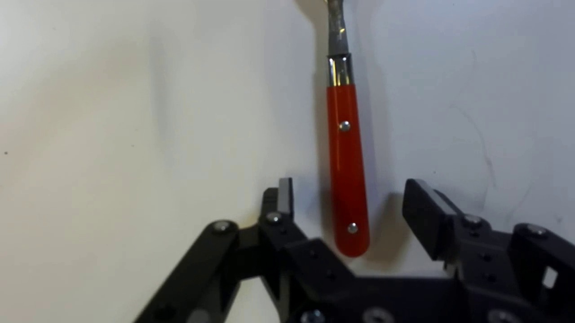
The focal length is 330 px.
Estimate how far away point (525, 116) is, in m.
0.162
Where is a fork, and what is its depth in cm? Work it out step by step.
Position in the image: (345, 148)
Edges: (328, 129), (359, 127)
Size in the image = √((359 - 328)² + (129 - 127)²) = 31 px
Actual size ≈ 1.5 cm
Depth = focal length × actual size / size in the image = 330 × 1.5 / 31 = 16.0 cm
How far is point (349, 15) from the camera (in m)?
0.167
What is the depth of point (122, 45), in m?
0.180
